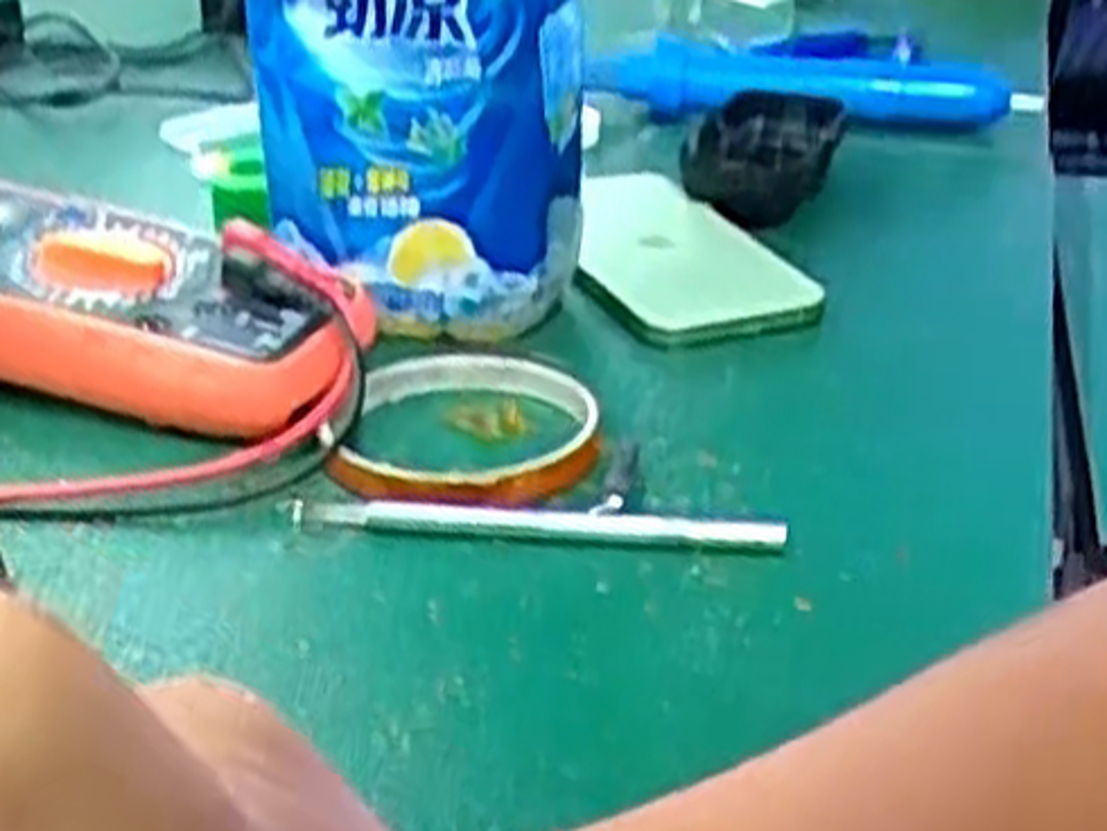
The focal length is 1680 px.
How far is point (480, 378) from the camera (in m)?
0.48
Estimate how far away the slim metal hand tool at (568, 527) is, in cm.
44.8
